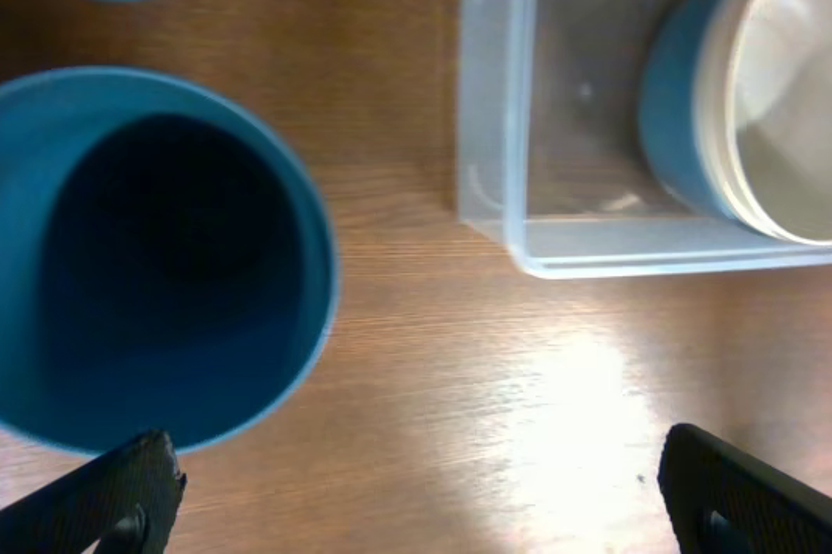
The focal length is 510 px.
The lateral shift required before the jaws line up with the container at (x=564, y=197) is 91 millimeters to the right.
The approach depth from the fingertips to the container at (x=564, y=197) is about 249 millimeters.
